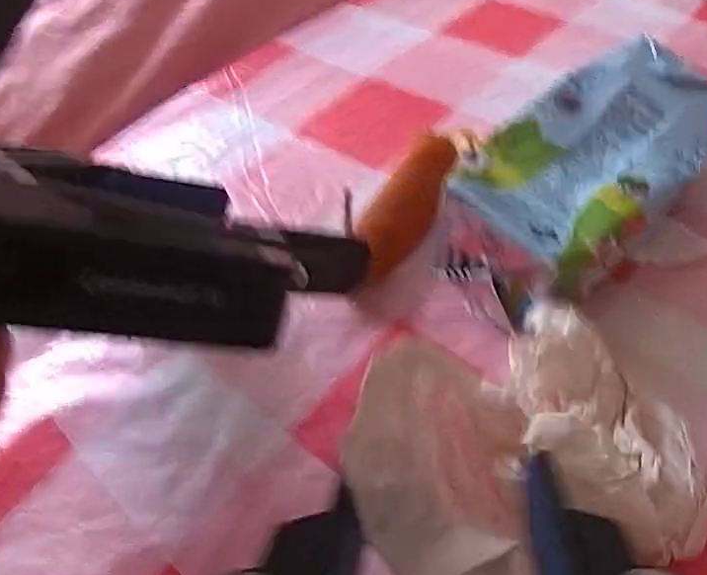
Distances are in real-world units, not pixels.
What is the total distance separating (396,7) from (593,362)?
28.8cm

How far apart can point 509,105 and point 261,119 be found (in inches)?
4.75

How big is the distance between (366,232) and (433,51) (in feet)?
0.489

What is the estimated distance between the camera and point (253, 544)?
16.2 centimetres

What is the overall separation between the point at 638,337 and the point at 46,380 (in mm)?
214

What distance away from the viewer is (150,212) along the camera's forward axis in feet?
0.403

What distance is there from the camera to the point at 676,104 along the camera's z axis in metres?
0.194

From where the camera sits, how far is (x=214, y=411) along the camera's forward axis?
19.3cm

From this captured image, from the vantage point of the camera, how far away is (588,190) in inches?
7.01

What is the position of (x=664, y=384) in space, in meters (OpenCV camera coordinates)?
(0.094, 0.029, 0.166)

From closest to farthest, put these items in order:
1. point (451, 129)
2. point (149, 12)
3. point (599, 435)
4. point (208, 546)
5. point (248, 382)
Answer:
point (599, 435), point (208, 546), point (248, 382), point (451, 129), point (149, 12)

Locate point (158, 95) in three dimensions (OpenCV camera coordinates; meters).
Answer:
(-0.114, -0.110, 0.326)

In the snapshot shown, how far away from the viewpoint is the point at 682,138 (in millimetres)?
190

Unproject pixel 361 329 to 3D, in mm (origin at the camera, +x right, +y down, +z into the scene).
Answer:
(3, 14, 203)

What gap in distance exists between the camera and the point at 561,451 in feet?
0.384

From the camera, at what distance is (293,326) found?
20.9cm

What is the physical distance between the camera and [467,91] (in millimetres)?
281

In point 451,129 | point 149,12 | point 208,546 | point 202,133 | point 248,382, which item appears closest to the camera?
point 208,546

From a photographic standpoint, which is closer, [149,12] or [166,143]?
[166,143]

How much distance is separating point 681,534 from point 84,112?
1.118 ft

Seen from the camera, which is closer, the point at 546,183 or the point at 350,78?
the point at 546,183

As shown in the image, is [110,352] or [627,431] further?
[110,352]
